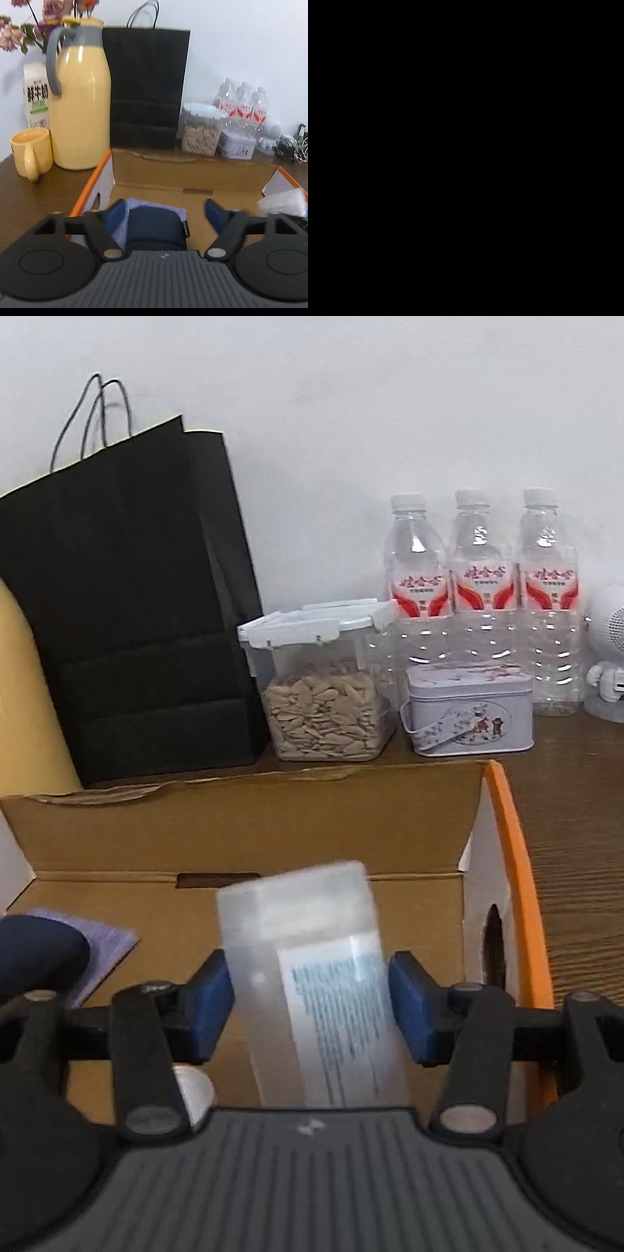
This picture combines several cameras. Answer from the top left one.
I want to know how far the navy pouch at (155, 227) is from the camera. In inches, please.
7.6 inches

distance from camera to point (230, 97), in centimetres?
50.7 centimetres

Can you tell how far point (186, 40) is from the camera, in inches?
14.1 inches

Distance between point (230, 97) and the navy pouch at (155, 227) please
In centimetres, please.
47.7 centimetres

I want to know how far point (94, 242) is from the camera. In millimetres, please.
67 millimetres

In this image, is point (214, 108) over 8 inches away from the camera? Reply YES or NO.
YES

